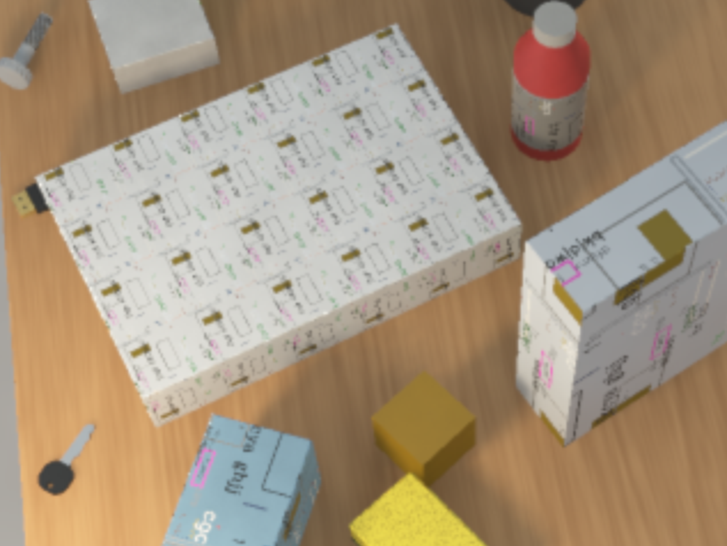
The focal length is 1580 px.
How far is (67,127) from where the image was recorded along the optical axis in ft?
4.131

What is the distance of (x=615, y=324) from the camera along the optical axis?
97.0 centimetres

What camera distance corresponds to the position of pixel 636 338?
1.013 metres

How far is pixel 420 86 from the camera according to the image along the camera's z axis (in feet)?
3.921

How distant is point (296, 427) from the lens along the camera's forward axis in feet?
3.694

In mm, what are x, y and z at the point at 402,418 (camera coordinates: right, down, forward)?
(26, 99, 1070)

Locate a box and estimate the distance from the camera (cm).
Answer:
(237, 526), 101.4 cm

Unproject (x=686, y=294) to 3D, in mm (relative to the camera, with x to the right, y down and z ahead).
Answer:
(207, 14, 1004)

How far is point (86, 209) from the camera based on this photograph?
1.160 metres

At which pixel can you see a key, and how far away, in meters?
[63, 466], 1.119 meters

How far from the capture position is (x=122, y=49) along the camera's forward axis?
125.0 centimetres

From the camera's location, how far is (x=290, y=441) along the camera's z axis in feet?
3.413
